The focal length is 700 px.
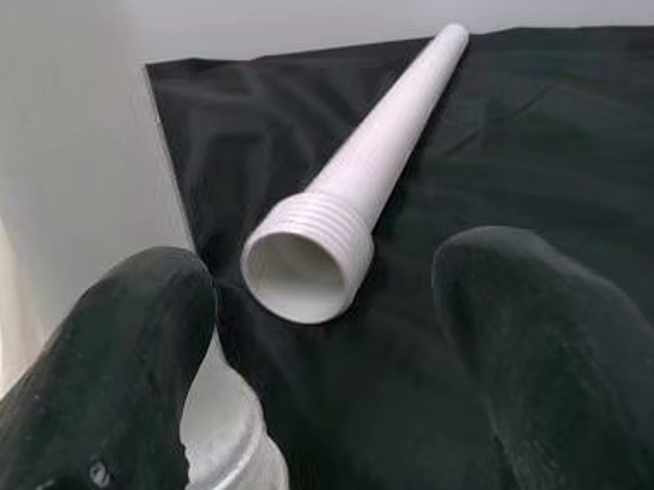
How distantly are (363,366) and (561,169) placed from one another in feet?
0.57

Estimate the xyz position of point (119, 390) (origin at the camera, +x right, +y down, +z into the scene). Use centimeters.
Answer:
(-2.0, 1.4, 6.6)

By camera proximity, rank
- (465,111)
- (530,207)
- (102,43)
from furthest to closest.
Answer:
(465,111) > (530,207) > (102,43)

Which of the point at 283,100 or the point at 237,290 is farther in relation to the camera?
the point at 283,100

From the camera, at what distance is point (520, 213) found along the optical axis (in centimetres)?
34.6

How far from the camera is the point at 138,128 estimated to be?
0.455 ft

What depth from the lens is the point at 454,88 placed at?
0.51m

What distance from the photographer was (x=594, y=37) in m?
0.56

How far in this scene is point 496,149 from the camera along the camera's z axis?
408mm

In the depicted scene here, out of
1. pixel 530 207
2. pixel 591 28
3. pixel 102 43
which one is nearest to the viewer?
pixel 102 43

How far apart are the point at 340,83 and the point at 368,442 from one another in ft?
1.15

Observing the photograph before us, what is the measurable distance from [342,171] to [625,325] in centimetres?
27.3

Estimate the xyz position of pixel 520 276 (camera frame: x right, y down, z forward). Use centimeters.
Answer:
(2.2, 0.4, 8.3)

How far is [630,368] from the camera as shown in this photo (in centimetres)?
6.6

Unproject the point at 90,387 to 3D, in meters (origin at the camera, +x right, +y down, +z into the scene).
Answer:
(-0.023, 0.014, 0.066)

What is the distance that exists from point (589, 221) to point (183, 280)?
278 millimetres

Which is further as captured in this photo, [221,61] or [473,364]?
[221,61]

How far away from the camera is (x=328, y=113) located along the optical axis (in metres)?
0.48

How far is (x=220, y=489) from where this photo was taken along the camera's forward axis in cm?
16.9

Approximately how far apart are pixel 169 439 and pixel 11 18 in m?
0.08

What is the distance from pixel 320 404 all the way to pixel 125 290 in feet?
0.60

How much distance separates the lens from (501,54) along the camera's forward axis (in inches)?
21.77

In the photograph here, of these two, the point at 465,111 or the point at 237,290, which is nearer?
the point at 237,290
